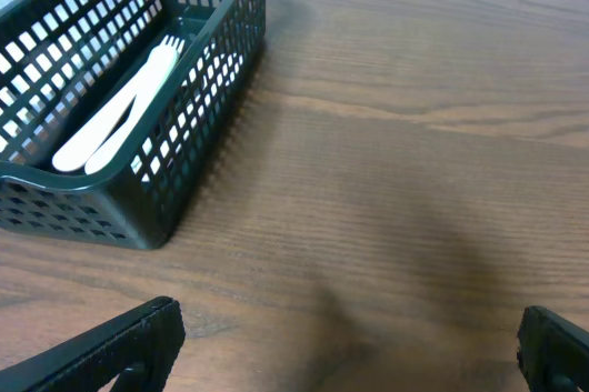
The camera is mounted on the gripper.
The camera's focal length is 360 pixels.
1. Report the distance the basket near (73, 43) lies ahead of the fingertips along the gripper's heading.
8.7 inches
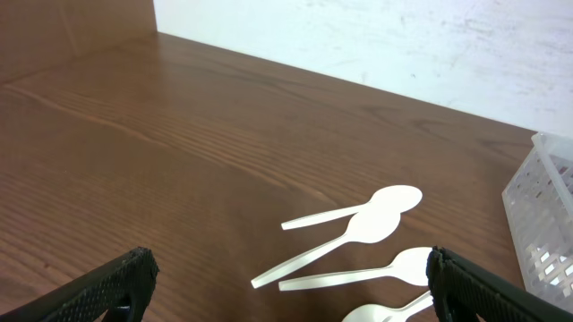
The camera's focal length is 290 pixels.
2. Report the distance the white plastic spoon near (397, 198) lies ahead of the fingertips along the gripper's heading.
8.3 inches
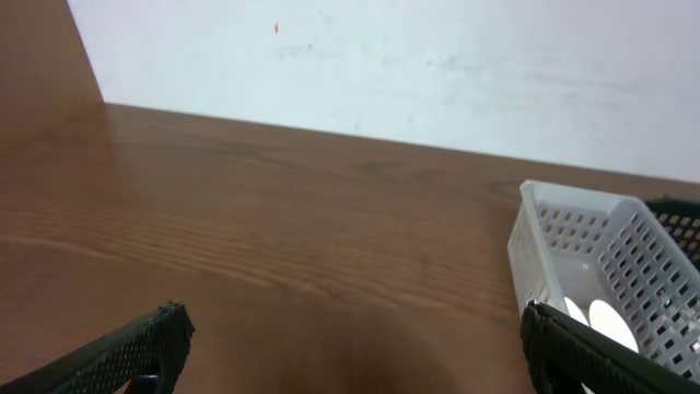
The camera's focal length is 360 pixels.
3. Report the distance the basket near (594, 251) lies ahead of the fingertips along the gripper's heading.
10.7 inches
